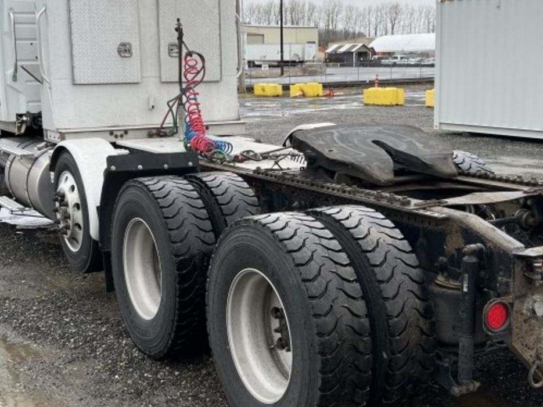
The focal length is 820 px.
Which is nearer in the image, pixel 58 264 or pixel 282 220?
pixel 282 220

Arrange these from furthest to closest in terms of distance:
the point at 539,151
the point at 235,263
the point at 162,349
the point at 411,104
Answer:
the point at 411,104, the point at 539,151, the point at 162,349, the point at 235,263

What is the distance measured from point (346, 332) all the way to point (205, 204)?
1.81m

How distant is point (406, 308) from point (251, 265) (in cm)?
80

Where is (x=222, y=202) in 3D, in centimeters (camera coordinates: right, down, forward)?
(-29, 0, 491)

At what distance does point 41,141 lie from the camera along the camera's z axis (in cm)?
799

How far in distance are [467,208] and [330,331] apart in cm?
119

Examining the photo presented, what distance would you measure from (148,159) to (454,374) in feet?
9.52

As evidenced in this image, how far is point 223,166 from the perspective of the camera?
550cm

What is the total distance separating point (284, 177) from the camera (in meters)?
4.69

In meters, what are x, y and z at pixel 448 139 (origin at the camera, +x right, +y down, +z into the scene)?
(4.09, -1.49, 18.79)

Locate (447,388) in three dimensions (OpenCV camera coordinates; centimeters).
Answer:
(75, 79, 346)

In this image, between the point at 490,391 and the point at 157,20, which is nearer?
the point at 490,391

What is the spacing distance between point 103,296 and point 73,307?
1.09 feet

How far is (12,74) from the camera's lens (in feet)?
25.7

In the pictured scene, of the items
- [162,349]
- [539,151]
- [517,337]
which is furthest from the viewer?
[539,151]

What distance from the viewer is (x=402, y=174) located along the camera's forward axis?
4.73 metres

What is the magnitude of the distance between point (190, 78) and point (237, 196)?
8.41ft

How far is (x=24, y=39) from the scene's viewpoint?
7759mm

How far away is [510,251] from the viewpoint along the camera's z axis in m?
3.25

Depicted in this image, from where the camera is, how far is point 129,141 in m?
7.08

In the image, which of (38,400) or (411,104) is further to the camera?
(411,104)

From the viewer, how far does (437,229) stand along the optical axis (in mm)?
3576
